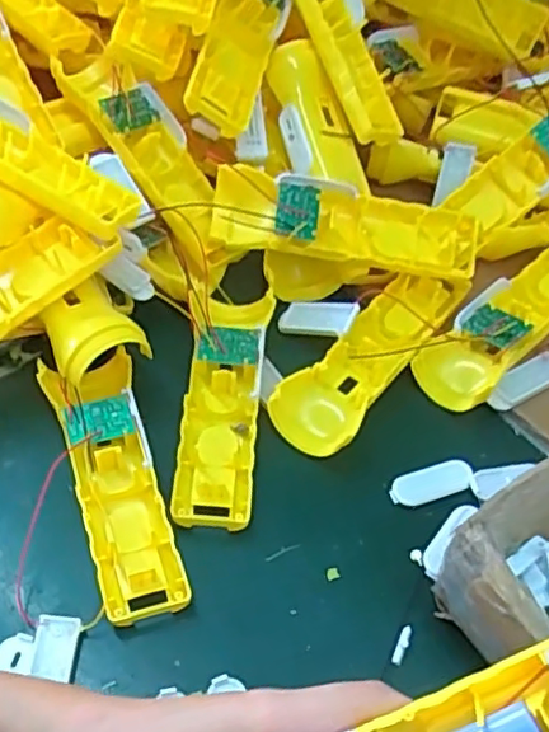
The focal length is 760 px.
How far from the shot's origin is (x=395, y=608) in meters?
0.38

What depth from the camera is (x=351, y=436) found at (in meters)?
0.42

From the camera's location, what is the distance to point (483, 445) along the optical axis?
1.469 ft

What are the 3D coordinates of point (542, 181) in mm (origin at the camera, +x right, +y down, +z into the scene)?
(172, -114, 521)

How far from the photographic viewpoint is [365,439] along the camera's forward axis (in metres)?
0.44

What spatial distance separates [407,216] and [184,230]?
13.8 cm

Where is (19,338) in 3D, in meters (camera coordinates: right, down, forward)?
(-0.155, -0.014, 0.465)

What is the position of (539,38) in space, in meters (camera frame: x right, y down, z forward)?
(0.188, -0.226, 0.593)

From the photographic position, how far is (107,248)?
1.429ft

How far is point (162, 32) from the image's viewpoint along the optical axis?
0.50m

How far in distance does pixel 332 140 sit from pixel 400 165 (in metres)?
0.06

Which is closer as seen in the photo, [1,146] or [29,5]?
[1,146]

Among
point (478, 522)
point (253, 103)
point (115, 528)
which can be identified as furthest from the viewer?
point (253, 103)

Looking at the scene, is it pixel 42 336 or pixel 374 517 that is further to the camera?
pixel 42 336

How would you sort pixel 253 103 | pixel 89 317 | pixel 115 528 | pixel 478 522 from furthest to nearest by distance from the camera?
pixel 253 103 → pixel 89 317 → pixel 115 528 → pixel 478 522

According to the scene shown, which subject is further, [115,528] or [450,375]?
[450,375]

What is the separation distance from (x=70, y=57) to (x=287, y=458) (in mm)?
311

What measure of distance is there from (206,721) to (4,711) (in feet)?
0.26

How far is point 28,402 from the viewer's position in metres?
0.45

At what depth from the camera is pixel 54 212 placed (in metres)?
0.45

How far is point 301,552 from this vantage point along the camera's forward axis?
15.62 inches

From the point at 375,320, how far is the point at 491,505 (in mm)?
170

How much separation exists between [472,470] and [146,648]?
206 millimetres
